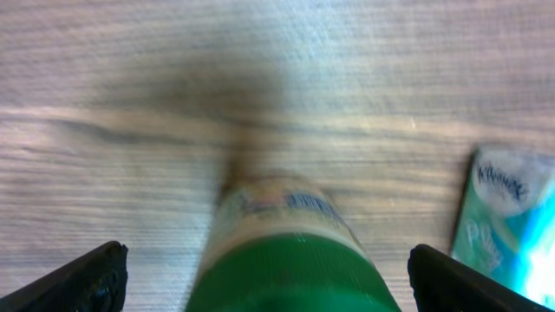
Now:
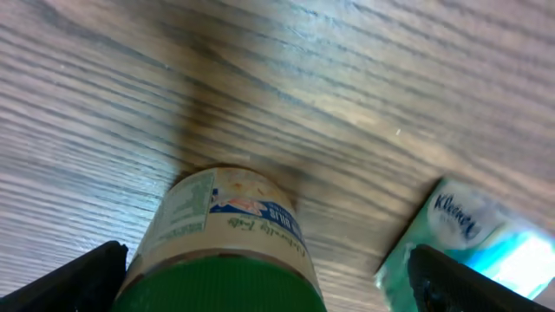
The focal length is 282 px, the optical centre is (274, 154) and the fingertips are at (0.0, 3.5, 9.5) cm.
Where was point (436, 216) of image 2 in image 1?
[484, 189]
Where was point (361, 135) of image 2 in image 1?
[379, 139]
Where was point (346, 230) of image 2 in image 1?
[401, 231]
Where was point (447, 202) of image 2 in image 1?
[489, 172]
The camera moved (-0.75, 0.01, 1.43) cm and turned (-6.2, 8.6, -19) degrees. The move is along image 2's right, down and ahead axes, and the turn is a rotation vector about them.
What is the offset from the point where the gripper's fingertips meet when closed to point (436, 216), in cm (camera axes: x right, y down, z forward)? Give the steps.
Same point in image 1: (484, 189)
Lens distortion: small
With the camera's turn undone = (484, 189) rotated by (6.2, -8.6, 19) degrees = (407, 210)
Disparity in x = 407 - 436 = -29 px
Pixels from centre = 407 - 274 = 133 px
Depth = (focal length × move right - pixels from centre × move ahead) / disparity = (282 × (-0.75) - 133 × 1.43) / (-29) = (-211.5 - 190.19) / (-29) = -401.69 / (-29) = 13.9 cm
Right of the camera = (x - centre x) × depth / focal length = (436 - 274) × 13.9 / 282 = 8.0 cm
Down from the camera = (y - centre y) × depth / focal length = (216 - 154) × 13.9 / 282 = 3.1 cm
From the fingertips = (right, down, depth) - fingertips = (8.0, 3.1, 13.9) - (0.0, 3.5, 9.5) = (8.0, -0.4, 4.4) cm
Would the fingertips close on that exact spot? no
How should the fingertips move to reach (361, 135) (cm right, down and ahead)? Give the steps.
Same point in image 1: (379, 139)
Lens distortion: small
With the camera's turn undone = (379, 139) rotated by (6.2, -8.6, 19) degrees = (338, 137)
Disparity in x = 338 - 361 = -23 px
Pixels from centre = 338 - 274 = 64 px
Depth = (focal length × move right - pixels from centre × move ahead) / disparity = (282 × (-0.75) - 64 × 1.43) / (-23) = (-211.5 - 91.52) / (-23) = -303.02 / (-23) = 13.2 cm
Right of the camera = (x - centre x) × depth / focal length = (361 - 274) × 13.2 / 282 = 4.1 cm
Down from the camera = (y - centre y) × depth / focal length = (135 - 154) × 13.2 / 282 = -0.9 cm
From the fingertips = (right, down, depth) - fingertips = (4.1, -0.9, 13.2) - (0.0, 3.5, 9.5) = (4.1, -4.4, 3.7) cm
Would the fingertips close on that exact spot? no
